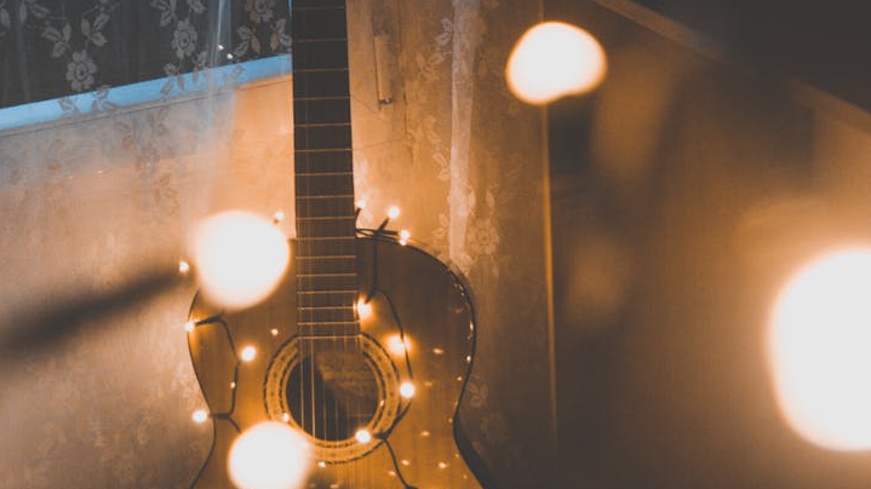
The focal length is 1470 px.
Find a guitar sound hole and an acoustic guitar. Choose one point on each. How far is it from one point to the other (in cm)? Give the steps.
Guitar sound hole: at (333, 395), depth ≈ 146.0 cm
Acoustic guitar: at (355, 390), depth ≈ 146.0 cm
Offset in the image plane ≈ 2.2 cm
Depth offset = 146.0 - 146.0 = 0.0 cm
Total distance = √(offset in the image plane² + depth offset²) = √(2.2² + 0.0²) = 2.2 cm
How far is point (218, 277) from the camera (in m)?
1.472
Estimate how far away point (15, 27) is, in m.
1.415
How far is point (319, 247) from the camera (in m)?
1.427
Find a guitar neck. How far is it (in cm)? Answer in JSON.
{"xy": [320, 124], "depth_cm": 141.1}
